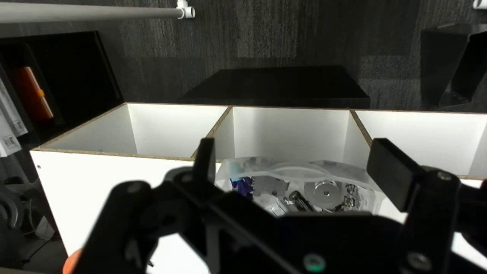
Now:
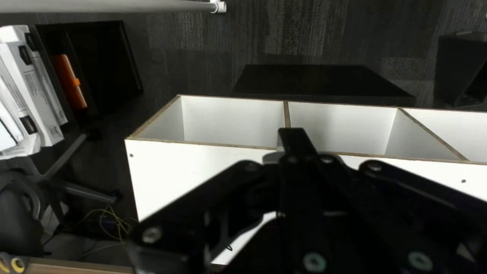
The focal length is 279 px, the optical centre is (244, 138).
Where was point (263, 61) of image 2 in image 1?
[236, 65]
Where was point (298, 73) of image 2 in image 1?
[265, 76]
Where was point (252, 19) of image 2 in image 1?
[222, 22]
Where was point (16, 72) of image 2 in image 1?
out of view
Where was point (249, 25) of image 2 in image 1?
[219, 29]
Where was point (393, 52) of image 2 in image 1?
[372, 50]
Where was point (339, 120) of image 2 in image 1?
[281, 126]
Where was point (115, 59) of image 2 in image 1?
[89, 69]
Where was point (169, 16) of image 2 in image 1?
[141, 24]
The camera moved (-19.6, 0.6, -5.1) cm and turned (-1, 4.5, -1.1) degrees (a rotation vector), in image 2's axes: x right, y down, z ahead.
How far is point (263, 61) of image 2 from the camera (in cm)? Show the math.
Match in image 1: (236, 65)
Lens distortion: small
Without the rotation = (236, 65) rotated by (1, -4.5, 1.1) degrees = (215, 59)
Disparity in x = 215 − 263 = -48 px
Pixels from centre = 215 − 244 = -29 px
Depth = (focal length × move right − pixels from centre × move ahead) ÷ disparity = (279 × (-19.6) − (-29) × (-5.1)) ÷ (-48) = (-5468.4 − 147.9) ÷ (-48) = -5616.3 ÷ (-48) = 117.0 cm
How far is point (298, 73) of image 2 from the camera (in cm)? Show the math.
Match in image 1: (265, 76)
Lens distortion: small
Without the rotation = (265, 76) rotated by (1, -4.5, 1.1) degrees = (244, 71)
Disparity in x = 244 − 298 = -54 px
Pixels from centre = 244 − 244 = 0 px
Depth = (focal length × move right − pixels from centre × move ahead) ÷ disparity = (279 × (-19.6) − 0 × (-5.1)) ÷ (-54) = (-5468.4 − 0) ÷ (-54) = -5468.4 ÷ (-54) = 101.3 cm
